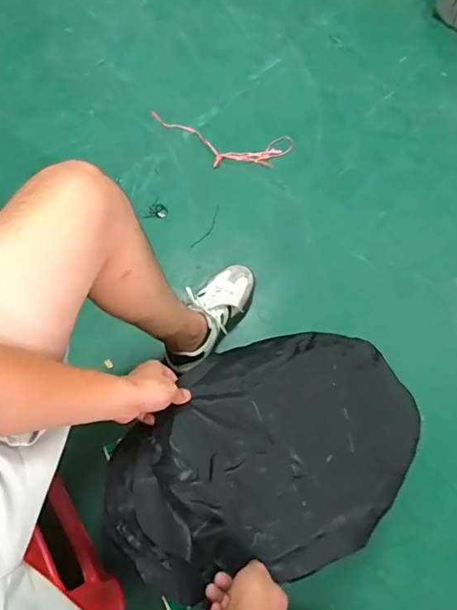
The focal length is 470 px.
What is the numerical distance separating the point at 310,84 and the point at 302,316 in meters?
0.676

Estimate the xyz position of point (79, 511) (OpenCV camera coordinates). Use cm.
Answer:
(-26.8, 36.7, 84.8)

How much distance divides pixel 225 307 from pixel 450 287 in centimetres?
50.3

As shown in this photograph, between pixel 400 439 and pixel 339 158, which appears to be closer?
pixel 400 439

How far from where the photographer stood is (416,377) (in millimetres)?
1020

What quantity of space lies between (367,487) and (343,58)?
1169mm

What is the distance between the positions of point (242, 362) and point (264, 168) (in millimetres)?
620

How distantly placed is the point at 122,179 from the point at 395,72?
83.3 centimetres

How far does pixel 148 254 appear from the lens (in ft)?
2.227

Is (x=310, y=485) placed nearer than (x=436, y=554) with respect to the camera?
Yes

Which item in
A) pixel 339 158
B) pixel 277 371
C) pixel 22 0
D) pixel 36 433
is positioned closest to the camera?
pixel 36 433

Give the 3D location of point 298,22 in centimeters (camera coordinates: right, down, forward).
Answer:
(20.1, -82.9, 137.5)

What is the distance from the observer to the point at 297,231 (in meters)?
1.098

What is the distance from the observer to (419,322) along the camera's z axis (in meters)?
1.055

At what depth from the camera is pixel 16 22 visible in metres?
1.294

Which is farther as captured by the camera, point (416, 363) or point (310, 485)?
point (416, 363)

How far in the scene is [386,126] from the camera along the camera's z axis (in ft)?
4.151

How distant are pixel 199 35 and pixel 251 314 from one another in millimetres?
856

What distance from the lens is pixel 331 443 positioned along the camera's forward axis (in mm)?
683

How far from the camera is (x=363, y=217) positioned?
1.117 metres

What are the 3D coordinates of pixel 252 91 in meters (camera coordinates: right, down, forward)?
(0.061, -0.576, 1.260)

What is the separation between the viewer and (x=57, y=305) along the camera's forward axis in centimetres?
52.5

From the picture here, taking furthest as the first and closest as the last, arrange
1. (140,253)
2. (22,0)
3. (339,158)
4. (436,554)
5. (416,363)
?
(22,0)
(339,158)
(416,363)
(436,554)
(140,253)
